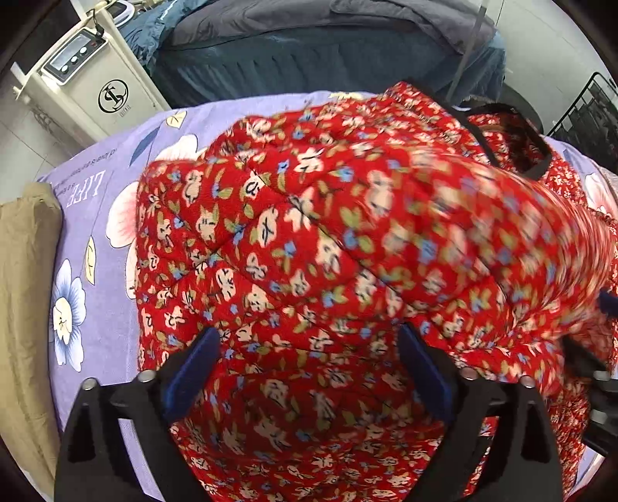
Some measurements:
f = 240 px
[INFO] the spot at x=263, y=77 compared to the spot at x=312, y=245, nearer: The spot at x=312, y=245
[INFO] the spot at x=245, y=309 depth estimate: 111mm
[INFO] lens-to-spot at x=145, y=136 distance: 230mm
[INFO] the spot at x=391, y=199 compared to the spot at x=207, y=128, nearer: The spot at x=391, y=199
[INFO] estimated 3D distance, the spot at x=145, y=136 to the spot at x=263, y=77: 649mm
